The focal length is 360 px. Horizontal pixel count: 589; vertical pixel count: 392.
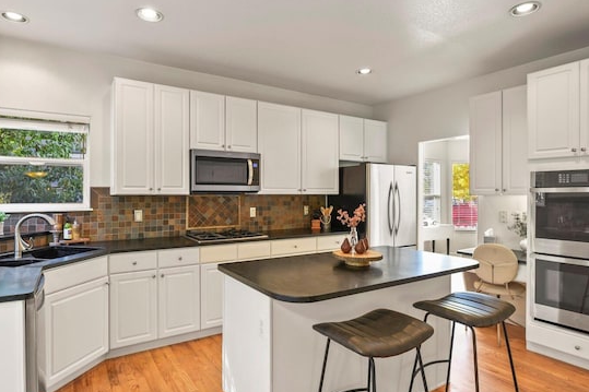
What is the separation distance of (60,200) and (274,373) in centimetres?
265

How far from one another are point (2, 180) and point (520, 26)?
4.41 m

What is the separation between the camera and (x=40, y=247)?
2.91m

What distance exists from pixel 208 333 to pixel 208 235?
946mm

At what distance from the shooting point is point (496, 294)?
3404 millimetres

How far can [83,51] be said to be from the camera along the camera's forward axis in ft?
10.6

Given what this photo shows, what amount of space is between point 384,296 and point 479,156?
229cm

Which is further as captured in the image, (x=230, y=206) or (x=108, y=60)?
(x=230, y=206)

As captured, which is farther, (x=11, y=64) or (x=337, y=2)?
(x=11, y=64)

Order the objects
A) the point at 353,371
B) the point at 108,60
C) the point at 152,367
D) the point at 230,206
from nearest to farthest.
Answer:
the point at 353,371 < the point at 152,367 < the point at 108,60 < the point at 230,206

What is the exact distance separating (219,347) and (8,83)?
2899 mm

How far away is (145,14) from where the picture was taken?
256 centimetres

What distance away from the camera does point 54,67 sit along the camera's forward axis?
3.13 metres

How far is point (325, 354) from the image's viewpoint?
75.9 inches

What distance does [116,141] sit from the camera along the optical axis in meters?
3.14

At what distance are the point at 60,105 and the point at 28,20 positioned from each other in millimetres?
740

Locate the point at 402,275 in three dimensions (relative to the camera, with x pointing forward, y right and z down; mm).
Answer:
(2054, 611, 452)

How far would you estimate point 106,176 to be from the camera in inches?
132

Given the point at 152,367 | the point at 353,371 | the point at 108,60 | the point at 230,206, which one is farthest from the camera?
the point at 230,206

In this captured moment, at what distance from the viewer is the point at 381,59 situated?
11.5 ft

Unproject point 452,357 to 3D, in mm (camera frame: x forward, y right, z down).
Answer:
(3061, 1328, 1358)

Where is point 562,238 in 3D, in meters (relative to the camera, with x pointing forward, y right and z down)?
(2.94, 2.14, 0.34)

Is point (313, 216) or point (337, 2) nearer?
point (337, 2)
